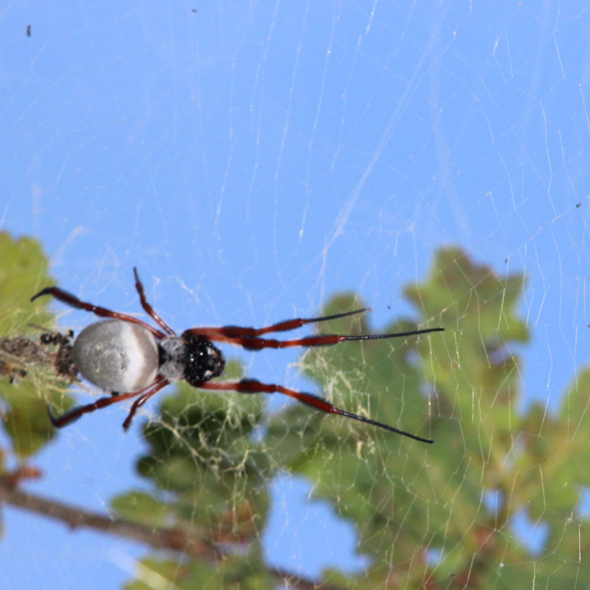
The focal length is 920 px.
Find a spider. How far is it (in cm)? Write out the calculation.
Pixel: (183, 356)
Endpoints: (73, 353), (441, 328)
Apparent span = √((441 − 73)² + (353 − 328)²) = 369 px
Real span ≈ 9.1 cm
Distance from the camera = focal length × real span ÷ apparent span = 920 × 9.1 ÷ 369 = 22.7 cm
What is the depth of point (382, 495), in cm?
25.4
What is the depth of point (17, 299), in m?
0.257
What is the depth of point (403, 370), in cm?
24.1
